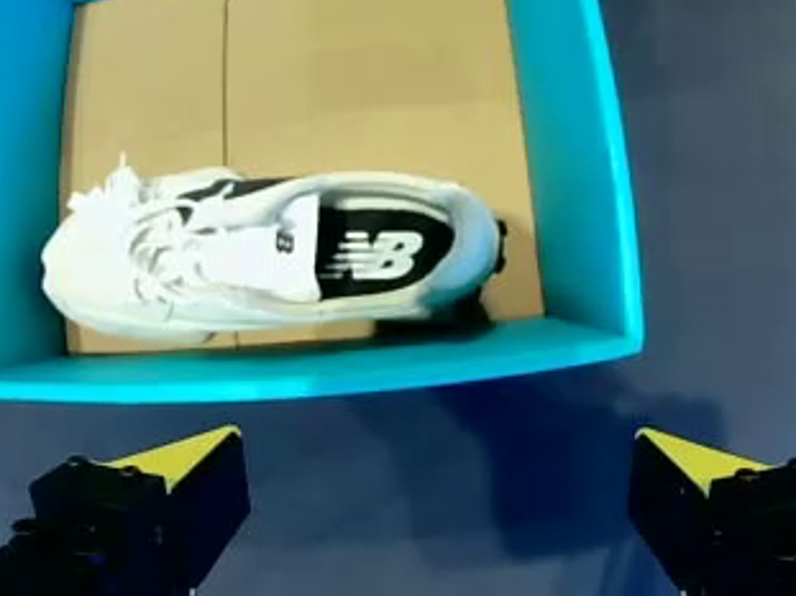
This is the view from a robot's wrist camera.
gripper opening for the white sneaker (inches) ... 3
